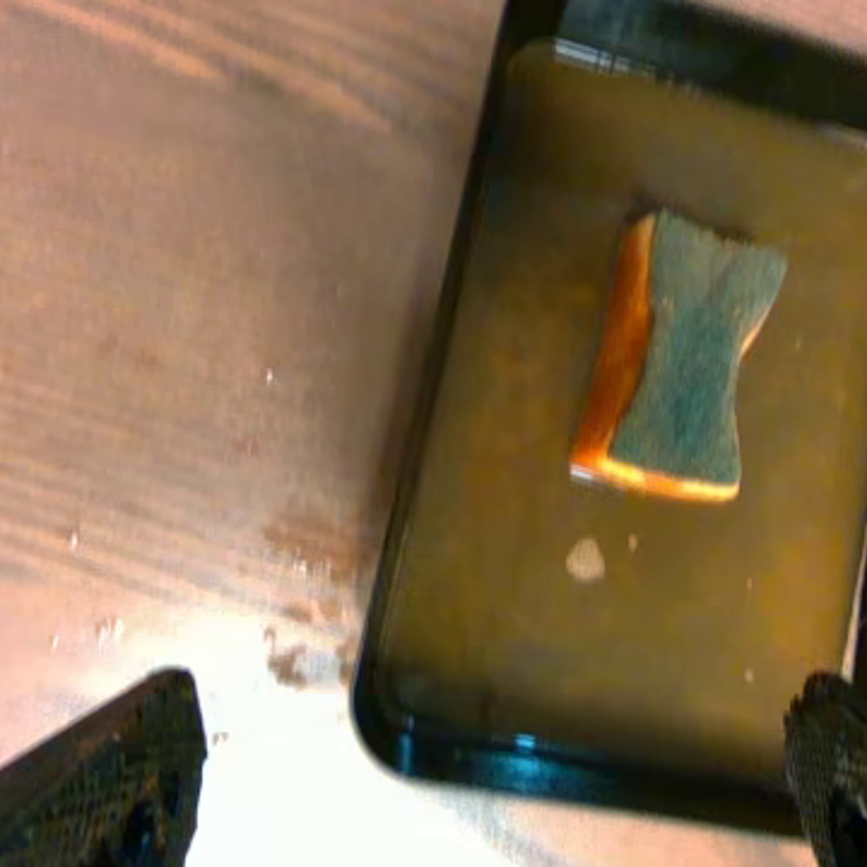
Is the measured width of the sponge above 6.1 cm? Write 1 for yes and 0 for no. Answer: 0
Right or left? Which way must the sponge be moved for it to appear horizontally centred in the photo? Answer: left
